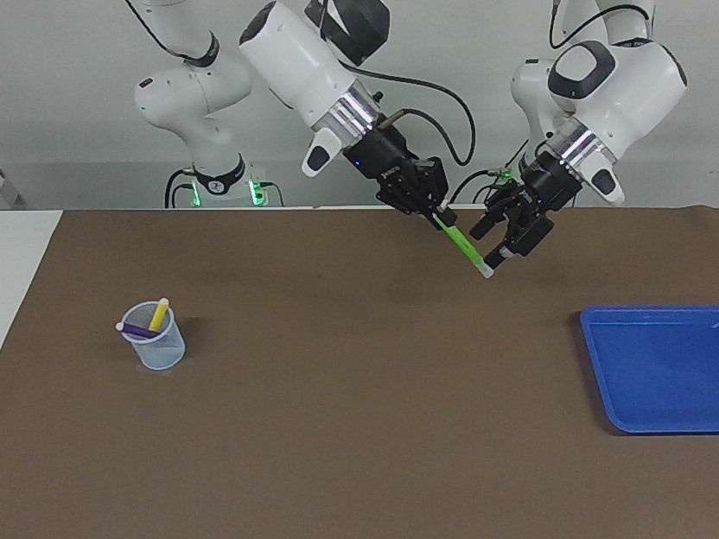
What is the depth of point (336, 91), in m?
0.635
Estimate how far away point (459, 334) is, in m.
1.047
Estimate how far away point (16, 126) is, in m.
1.741
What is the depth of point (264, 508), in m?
0.848
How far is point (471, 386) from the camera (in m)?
0.978
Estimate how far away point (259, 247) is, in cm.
116.6
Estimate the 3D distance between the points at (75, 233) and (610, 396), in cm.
116.0
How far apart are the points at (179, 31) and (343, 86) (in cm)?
55.7
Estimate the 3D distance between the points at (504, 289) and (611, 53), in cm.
51.5
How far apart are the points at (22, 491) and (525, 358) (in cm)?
89.1
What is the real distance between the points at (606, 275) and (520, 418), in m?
0.401
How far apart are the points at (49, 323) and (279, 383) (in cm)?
48.1
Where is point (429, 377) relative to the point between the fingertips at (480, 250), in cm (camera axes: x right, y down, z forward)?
-6.1, 21.3, 19.6
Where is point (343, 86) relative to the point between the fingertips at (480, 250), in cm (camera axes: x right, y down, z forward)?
-19.1, -18.0, -15.6
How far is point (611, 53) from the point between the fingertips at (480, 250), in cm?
30.7
